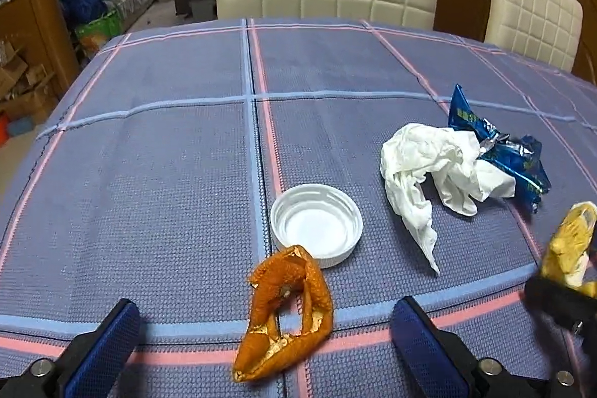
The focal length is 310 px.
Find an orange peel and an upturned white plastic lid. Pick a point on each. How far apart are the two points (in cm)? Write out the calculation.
Orange peel: pixel (287, 318), depth: about 11.7 cm
Upturned white plastic lid: pixel (316, 225), depth: about 13.3 cm
Offset across the image: about 3.8 cm
Depth offset = 13.3 - 11.7 = 1.6 cm
Distance = sqrt(offset across the image^2 + depth offset^2) = sqrt(3.8^2 + 1.6^2) = 4.1 cm
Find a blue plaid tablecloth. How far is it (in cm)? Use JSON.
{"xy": [176, 176], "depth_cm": 16.4}
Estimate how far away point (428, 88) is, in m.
0.228
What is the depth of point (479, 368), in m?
0.060
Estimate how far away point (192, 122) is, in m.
0.194
